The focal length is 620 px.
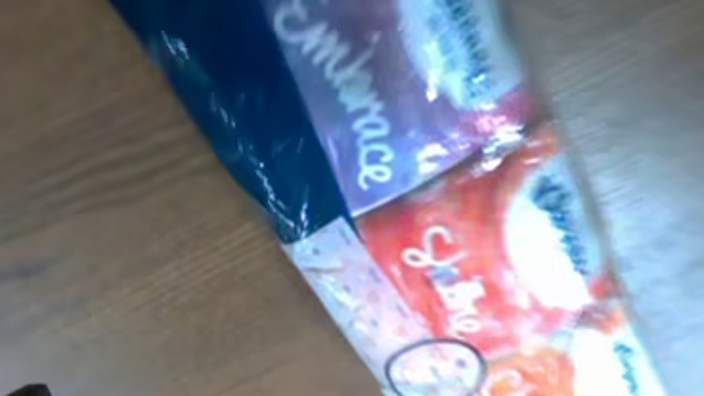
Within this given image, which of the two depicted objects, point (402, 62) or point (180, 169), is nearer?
point (402, 62)

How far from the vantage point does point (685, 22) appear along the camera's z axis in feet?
0.597

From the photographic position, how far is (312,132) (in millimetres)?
133

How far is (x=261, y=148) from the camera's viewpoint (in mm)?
136

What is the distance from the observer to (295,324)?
8.81 inches

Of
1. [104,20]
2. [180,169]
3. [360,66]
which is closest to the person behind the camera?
[360,66]

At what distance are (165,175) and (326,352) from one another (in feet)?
0.287

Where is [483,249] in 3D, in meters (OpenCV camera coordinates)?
(0.032, 0.012, 0.148)

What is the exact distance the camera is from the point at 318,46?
0.406ft

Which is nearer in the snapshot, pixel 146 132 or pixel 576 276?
pixel 576 276

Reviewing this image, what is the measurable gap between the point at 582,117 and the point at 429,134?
8.4 centimetres

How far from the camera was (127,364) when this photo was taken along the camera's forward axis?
0.744 feet

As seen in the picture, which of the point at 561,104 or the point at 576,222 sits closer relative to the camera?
the point at 576,222

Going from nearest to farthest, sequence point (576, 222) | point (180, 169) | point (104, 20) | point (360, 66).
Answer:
point (360, 66) → point (576, 222) → point (104, 20) → point (180, 169)

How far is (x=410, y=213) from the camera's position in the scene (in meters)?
0.142

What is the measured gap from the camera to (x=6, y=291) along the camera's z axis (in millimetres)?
210

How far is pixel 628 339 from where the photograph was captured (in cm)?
16.8

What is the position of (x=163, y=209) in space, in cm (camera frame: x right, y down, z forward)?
(-5.9, 0.4, 20.0)

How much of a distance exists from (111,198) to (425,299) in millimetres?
105

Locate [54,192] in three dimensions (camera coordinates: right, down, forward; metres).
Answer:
(-0.091, -0.002, 0.195)

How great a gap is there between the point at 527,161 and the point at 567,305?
0.044 meters

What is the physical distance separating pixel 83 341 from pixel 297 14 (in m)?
0.155

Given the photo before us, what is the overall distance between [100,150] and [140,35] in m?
0.072
